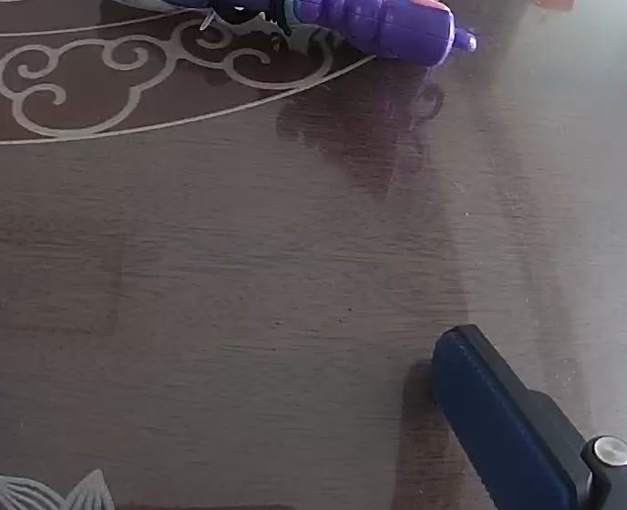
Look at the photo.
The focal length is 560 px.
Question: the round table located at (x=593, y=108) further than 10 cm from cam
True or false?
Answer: True

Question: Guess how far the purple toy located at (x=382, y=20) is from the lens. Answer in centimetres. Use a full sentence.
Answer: Seen from the camera, the purple toy located at (x=382, y=20) lies at a depth of 15.3 cm.

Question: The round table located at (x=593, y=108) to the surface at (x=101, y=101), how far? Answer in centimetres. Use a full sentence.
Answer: The straight-line distance between the round table located at (x=593, y=108) and the surface at (x=101, y=101) is 17.5 cm.

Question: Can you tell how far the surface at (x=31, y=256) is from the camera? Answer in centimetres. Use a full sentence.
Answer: The estimated depth of the surface at (x=31, y=256) from the camera is 12.3 cm.

